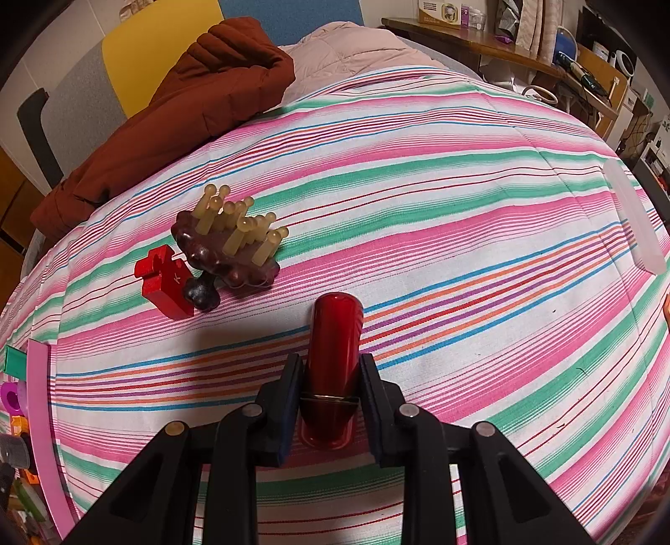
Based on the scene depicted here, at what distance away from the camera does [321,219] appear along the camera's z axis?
16.2 centimetres

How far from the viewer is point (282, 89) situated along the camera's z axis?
7.26 inches

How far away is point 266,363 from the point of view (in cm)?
13.0

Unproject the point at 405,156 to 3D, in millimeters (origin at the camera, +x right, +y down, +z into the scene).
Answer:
(61, -108, 178)

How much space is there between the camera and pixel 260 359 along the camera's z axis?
132 mm

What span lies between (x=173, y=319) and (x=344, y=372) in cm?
11.6

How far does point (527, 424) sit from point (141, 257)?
29.5 centimetres

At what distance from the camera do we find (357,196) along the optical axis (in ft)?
0.55

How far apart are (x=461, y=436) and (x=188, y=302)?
148 millimetres

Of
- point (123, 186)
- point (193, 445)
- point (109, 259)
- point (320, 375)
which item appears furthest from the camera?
point (123, 186)

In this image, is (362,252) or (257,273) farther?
(362,252)

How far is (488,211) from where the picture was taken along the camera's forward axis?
0.493 feet

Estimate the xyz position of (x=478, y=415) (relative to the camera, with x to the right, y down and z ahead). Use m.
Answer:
(0.075, 0.062, 0.104)

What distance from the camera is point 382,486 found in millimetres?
96

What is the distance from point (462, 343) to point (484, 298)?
1.23 inches

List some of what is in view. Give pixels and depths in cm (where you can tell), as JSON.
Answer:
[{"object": "striped sheet", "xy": [419, 176], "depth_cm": 16.8}, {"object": "cluttered wooden desk", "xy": [503, 46]}, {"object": "rust-brown quilted blanket", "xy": [176, 109], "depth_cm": 17.8}]

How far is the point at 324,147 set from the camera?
0.629 ft
